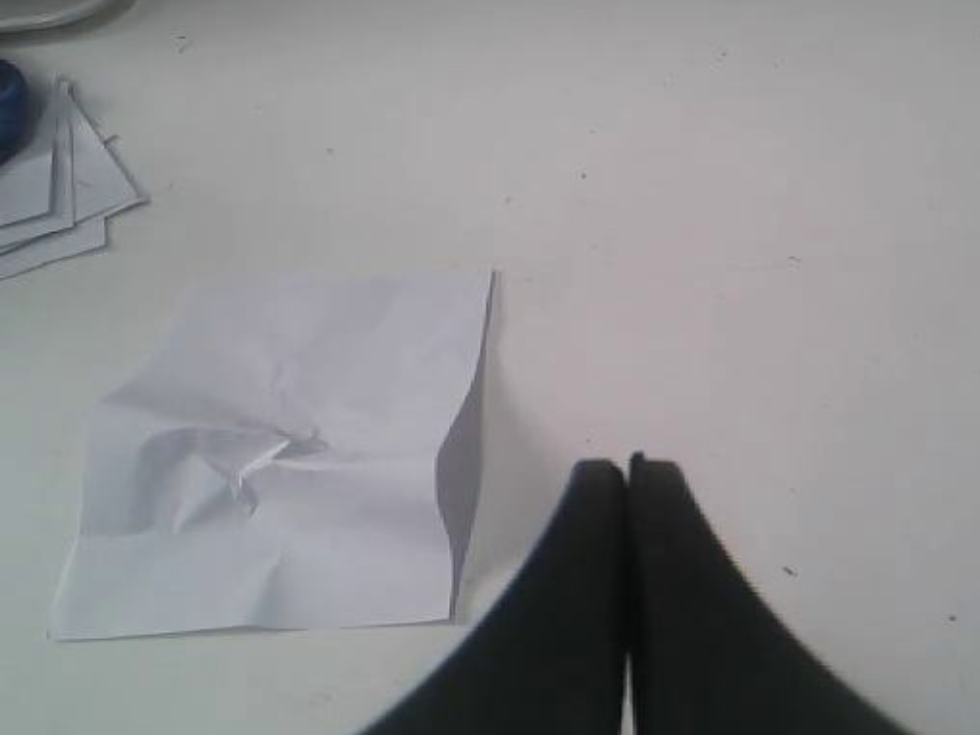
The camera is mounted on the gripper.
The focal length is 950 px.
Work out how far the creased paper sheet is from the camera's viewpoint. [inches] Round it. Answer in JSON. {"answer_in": 11}
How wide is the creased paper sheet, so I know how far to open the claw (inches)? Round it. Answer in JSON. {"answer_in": 4}
